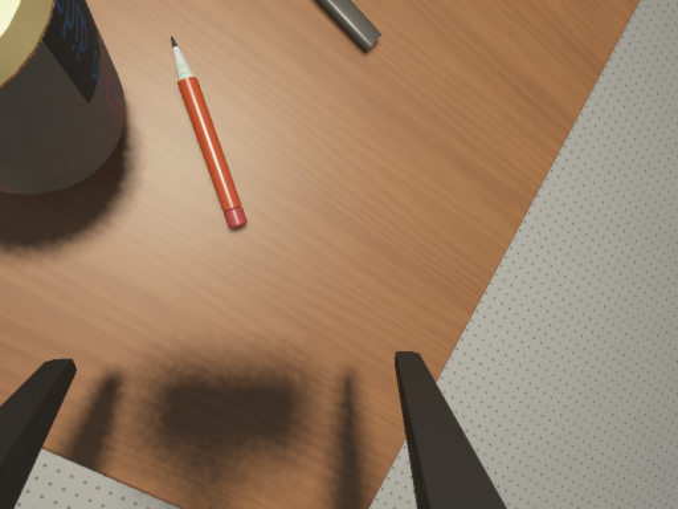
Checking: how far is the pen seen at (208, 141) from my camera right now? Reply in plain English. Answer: About 201 mm.
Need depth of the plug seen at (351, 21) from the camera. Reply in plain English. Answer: Estimated at 221 mm.
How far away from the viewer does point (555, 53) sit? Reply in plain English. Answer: Around 265 mm.
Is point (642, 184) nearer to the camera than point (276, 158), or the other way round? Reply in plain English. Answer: Pretty sure it's point (276, 158).
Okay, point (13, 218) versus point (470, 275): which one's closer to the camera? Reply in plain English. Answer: It looks like point (13, 218) is nearer.
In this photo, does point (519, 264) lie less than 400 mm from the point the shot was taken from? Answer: No.
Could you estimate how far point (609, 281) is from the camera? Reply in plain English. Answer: Close to 1060 mm.
